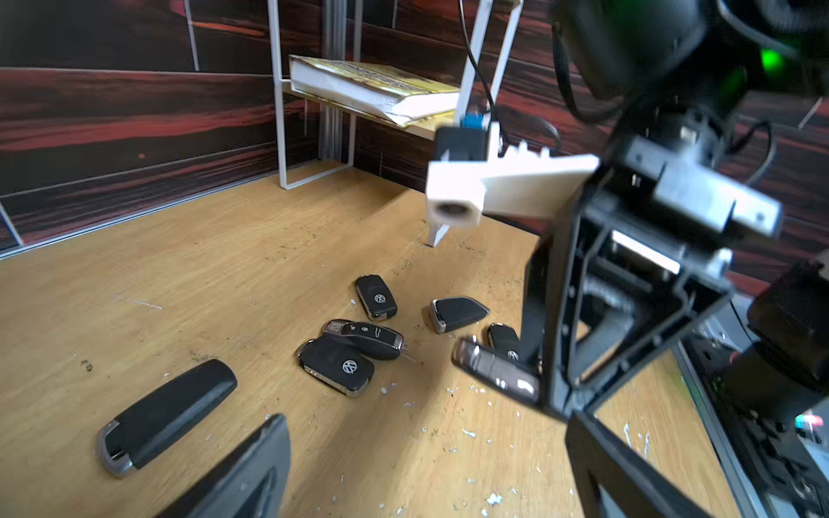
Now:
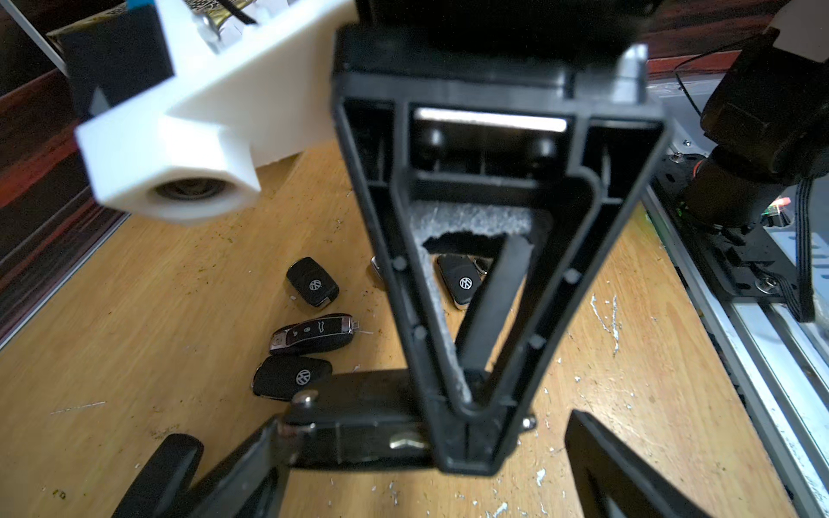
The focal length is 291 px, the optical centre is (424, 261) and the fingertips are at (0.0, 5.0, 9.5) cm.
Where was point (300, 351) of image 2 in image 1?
[351, 345]
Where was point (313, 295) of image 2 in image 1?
[374, 306]
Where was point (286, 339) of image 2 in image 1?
[342, 330]
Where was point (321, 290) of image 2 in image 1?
[383, 305]
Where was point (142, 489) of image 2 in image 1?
[174, 392]
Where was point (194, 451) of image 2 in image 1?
[230, 384]
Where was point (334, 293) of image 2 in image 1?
[393, 312]
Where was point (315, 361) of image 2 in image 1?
[363, 359]
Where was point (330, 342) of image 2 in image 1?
[380, 349]
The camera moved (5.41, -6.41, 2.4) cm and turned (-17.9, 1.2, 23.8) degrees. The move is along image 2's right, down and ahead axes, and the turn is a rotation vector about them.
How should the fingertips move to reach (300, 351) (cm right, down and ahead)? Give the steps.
Match in image 1: (351, 345)
Lens distortion: small
Without the rotation = (351, 345) rotated by (17.9, -1.2, -23.8) degrees = (369, 277)
Shift in y = 277 − 351 = -74 px
Pixels from centre = 277 − 261 = 16 px
Depth = (focal length × move down − pixels from centre × move ahead) ÷ shift = (291 × (-6.41) − 16 × 2.4) ÷ (-74) = (-1865.31 − 38.4) ÷ (-74) = -1903.71 ÷ (-74) = 25.7 cm
Right of the camera ≈ -11.0 cm
Down from the camera ≈ 7.4 cm
Offset = (right, down, depth) − fingertips = (-11.0, 7.4, 25.7) − (0.0, 5.0, 9.5) = (-11.0, 2.4, 16.2) cm
If I closed now, would that point be between the fingertips? no
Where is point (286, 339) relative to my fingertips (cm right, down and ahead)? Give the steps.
Match in image 1: (342, 330)
Lens distortion: small
Without the rotation = (342, 330) rotated by (17.9, -1.2, -23.8) degrees = (354, 268)
Shift in y = 268 − 339 = -71 px
Pixels from centre = 268 − 261 = 7 px
Depth = (focal length × move down − pixels from centre × move ahead) ÷ shift = (291 × (-6.41) − 7 × 2.4) ÷ (-71) = (-1865.31 − 16.8) ÷ (-71) = -1882.11 ÷ (-71) = 26.5 cm
Right of the camera ≈ -12.7 cm
Down from the camera ≈ 6.7 cm
Offset = (right, down, depth) − fingertips = (-12.7, 6.7, 26.5) − (0.0, 5.0, 9.5) = (-12.7, 1.7, 17.0) cm
If I closed now, would that point be between the fingertips? no
